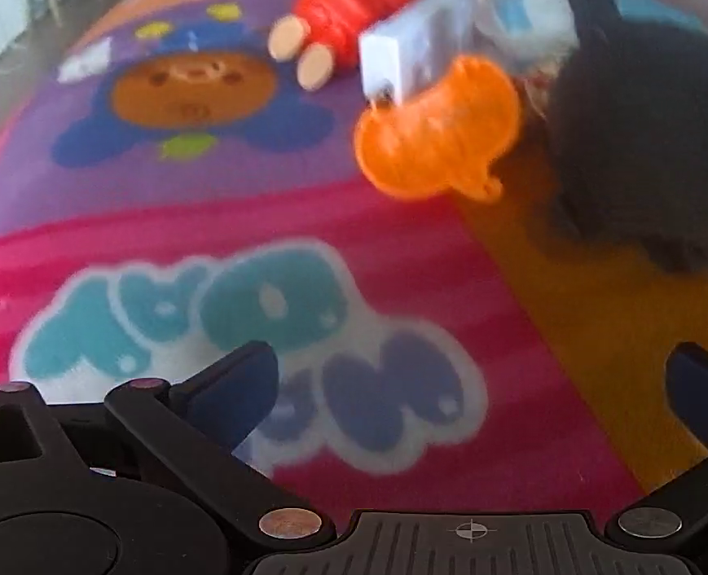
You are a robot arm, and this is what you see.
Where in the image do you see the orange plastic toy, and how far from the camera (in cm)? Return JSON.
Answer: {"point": [439, 138], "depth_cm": 20.4}
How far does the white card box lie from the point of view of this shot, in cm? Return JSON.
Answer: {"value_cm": 21.5}
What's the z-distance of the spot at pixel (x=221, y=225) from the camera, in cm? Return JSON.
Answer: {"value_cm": 21.3}
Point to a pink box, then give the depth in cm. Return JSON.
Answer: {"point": null, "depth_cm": null}
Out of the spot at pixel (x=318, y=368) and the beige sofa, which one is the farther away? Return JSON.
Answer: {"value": null}
